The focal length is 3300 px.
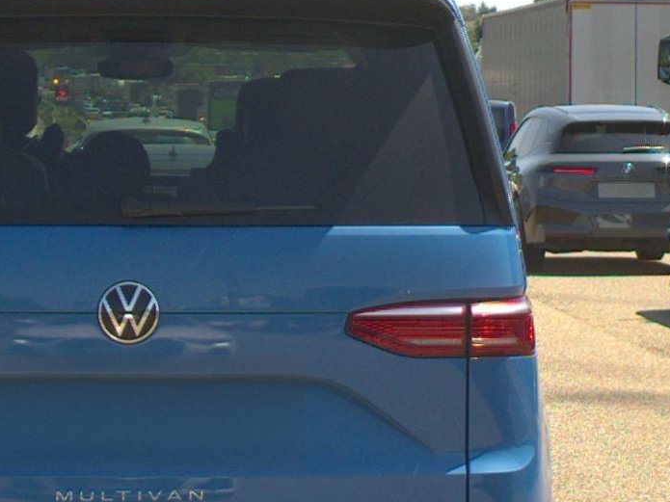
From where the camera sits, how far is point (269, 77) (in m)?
7.09

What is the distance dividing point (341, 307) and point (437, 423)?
318mm

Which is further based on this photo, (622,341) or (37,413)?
(622,341)

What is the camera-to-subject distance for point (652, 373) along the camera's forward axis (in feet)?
65.4

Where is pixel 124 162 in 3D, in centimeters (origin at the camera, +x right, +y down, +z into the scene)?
(-48, -20, 751)

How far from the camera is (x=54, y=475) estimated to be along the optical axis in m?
6.96

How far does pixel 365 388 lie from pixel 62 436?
2.13 ft

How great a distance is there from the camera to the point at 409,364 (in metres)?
6.97

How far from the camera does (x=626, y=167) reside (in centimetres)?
3265

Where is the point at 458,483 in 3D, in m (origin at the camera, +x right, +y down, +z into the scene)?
(0.26, 0.49, 7.04)

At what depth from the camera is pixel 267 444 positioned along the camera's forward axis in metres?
7.02

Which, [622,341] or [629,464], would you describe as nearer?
[629,464]

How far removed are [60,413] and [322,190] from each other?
2.41ft

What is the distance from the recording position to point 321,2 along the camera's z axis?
696 centimetres

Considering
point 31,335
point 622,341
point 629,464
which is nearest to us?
point 31,335

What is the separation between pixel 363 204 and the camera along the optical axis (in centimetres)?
702

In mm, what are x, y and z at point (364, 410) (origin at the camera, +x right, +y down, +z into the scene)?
(62, 337, 7032)

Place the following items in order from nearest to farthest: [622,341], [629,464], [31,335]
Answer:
[31,335] → [629,464] → [622,341]

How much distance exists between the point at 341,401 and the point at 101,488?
21.3 inches

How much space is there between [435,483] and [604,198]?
85.1 feet

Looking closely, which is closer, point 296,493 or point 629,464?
point 296,493

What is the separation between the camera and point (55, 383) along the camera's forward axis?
6951 mm

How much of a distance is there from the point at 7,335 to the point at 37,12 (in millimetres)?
689
